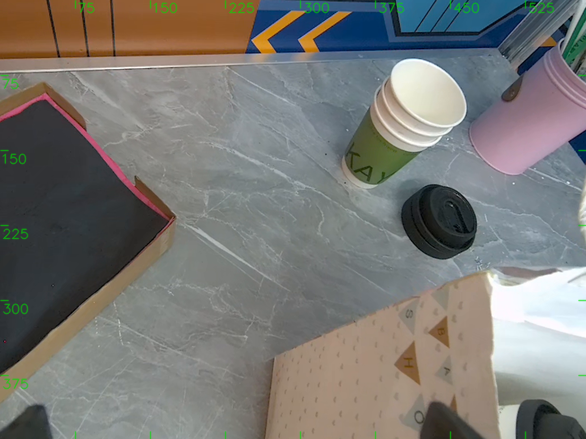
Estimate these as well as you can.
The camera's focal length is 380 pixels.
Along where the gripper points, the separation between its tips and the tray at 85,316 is 7.7 inches.
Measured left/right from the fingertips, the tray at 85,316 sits 5.3 inches left.
